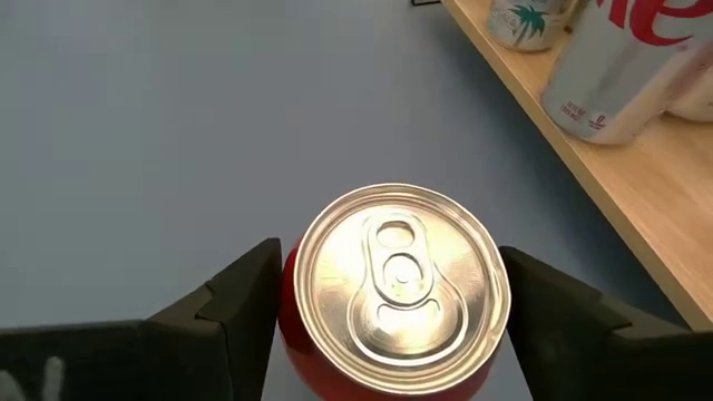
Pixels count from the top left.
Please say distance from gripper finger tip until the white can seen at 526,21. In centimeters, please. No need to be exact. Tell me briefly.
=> Something like 23 centimetres.
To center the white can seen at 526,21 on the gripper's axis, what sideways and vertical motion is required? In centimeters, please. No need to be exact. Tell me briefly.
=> Shift 10 centimetres to the right and 9 centimetres up.
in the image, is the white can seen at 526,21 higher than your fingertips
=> Yes.
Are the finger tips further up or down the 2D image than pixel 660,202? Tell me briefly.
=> In the 2D image, the finger tips appear further down.
